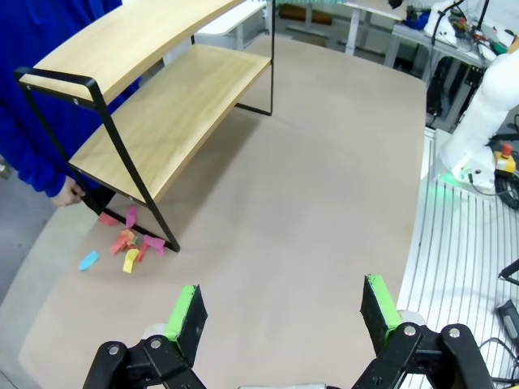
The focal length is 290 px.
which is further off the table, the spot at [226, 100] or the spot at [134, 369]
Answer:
the spot at [134, 369]
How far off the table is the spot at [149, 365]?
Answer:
roughly 0.378 meters
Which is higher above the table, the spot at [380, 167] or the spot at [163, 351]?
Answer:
the spot at [163, 351]
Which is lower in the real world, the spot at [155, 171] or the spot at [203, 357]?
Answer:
the spot at [203, 357]
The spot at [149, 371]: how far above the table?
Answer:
roughly 0.376 meters
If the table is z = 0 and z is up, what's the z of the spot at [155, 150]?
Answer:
roughly 0.162 meters
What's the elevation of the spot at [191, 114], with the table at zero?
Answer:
roughly 0.162 meters
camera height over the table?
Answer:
roughly 0.489 meters
